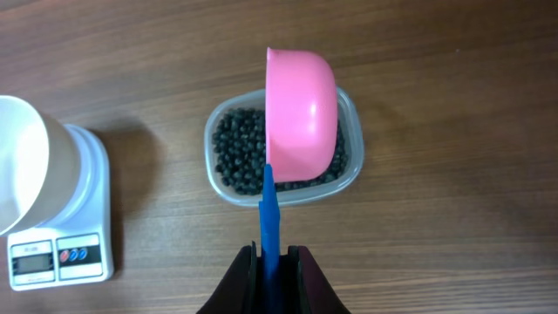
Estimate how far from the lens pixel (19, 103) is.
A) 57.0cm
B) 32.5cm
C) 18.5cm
B) 32.5cm
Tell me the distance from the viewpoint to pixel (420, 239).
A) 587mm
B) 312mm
B) 312mm
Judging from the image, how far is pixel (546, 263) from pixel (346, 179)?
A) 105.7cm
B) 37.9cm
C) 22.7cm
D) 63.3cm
C) 22.7cm
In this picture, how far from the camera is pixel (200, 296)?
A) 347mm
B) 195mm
A) 347mm
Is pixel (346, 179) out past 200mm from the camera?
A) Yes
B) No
A) Yes
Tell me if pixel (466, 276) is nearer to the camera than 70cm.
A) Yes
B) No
A) Yes
